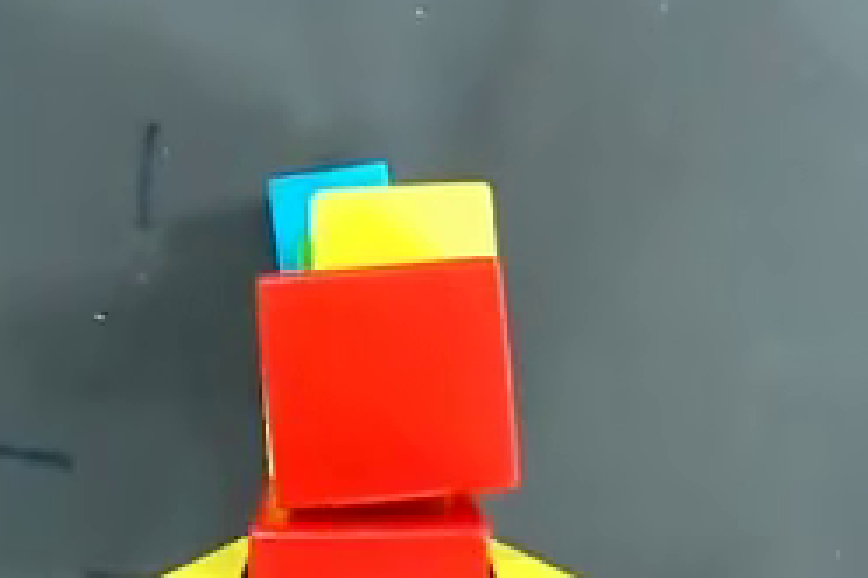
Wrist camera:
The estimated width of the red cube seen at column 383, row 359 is 0.031 meters.
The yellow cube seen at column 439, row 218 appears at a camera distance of 0.120 meters.
